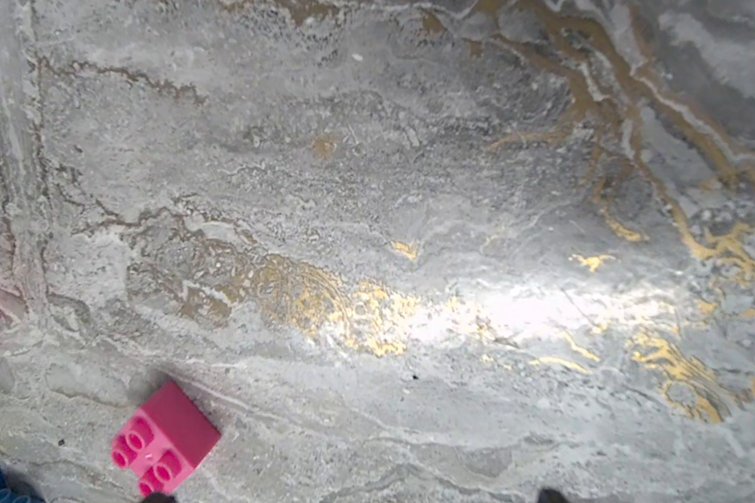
If one arm comes in from the left edge of the photo and another from the right, which arm is nearer to the pink brick at (168,436), left or right? Answer: Left
If the robot turned its wrist camera as little as possible so that the pink brick at (168,436) ended up dead centre, would it turn right or left? Answer: Left
